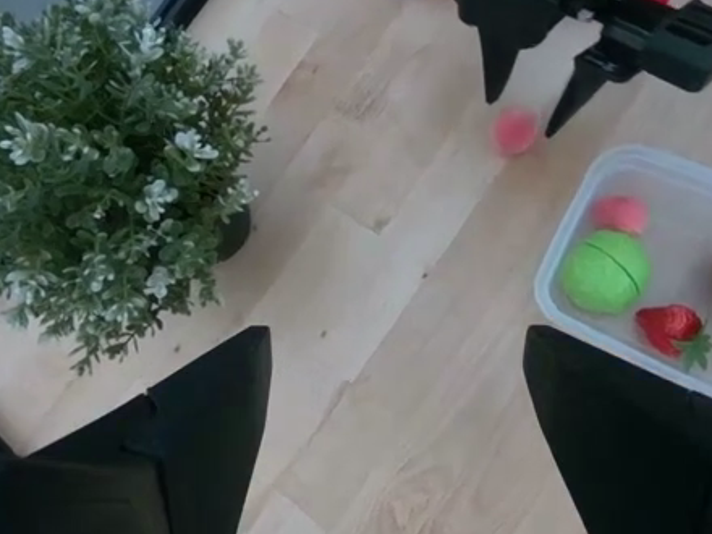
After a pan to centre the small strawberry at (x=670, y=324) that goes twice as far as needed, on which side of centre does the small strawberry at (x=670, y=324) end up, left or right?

left

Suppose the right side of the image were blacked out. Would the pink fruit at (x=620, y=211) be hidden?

yes

